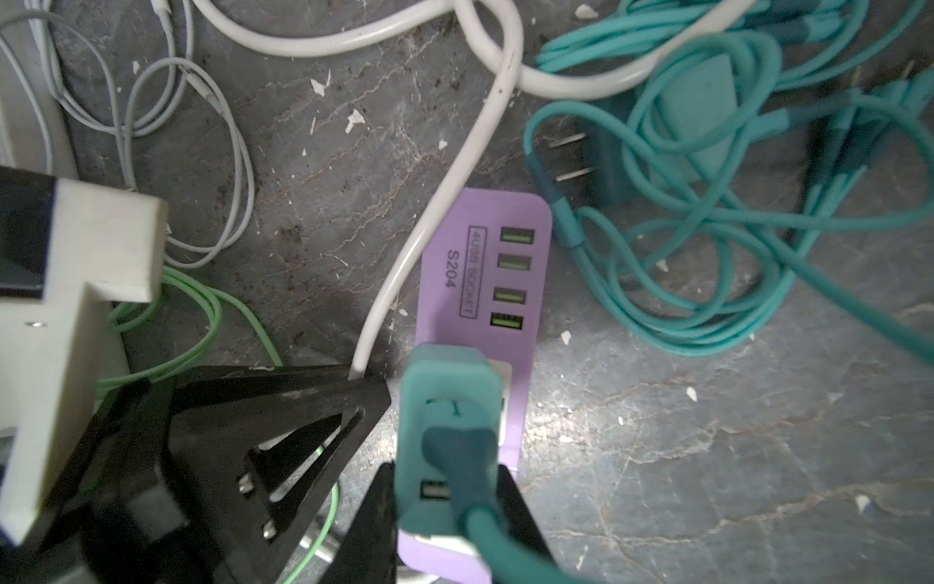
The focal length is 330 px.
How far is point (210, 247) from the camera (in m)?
0.18
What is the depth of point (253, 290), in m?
0.18
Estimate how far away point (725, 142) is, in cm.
11.0
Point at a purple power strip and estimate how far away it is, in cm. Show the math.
Pixel: (468, 256)
Edge pixels: (416, 320), (536, 336)
Size in pixels = sqrt((536 - 416)^2 + (336 - 320)^2) = 121 px
Physical size ≈ 4.9 cm
Depth = focal length * physical size / size in pixels = 330 * 4.9 / 121 = 13.4 cm
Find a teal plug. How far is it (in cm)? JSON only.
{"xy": [452, 386], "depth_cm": 8.1}
